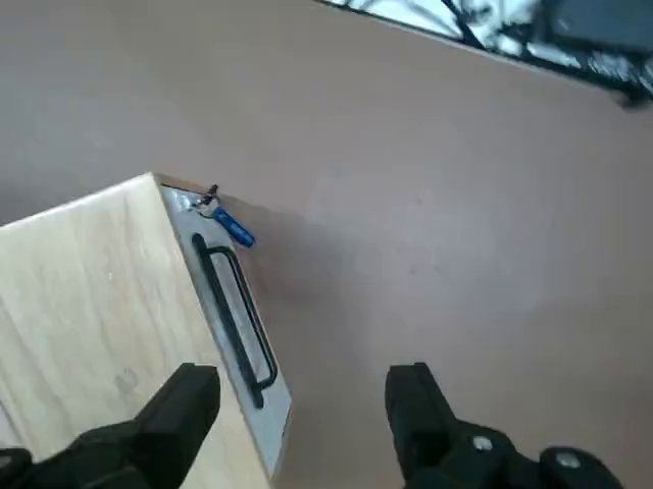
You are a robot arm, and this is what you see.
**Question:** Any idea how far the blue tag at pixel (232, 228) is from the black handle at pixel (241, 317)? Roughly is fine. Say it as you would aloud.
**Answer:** Twelve centimetres.

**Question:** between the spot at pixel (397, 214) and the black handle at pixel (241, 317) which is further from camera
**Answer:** The spot at pixel (397, 214).

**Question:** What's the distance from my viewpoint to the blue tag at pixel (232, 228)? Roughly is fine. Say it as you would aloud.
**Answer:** Fifty-one centimetres.

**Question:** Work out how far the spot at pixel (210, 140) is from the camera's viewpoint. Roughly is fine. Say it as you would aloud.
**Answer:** Fifty-nine centimetres.

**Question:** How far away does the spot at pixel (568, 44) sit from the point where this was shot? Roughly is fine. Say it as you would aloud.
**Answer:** Fifty-seven centimetres.

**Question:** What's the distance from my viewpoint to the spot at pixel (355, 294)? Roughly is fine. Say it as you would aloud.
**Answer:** Fifty-nine centimetres.

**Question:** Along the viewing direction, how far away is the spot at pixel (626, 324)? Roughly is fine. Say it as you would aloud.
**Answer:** Fifty-eight centimetres.

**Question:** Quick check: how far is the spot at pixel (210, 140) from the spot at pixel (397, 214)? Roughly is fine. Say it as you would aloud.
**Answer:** Thirty centimetres.

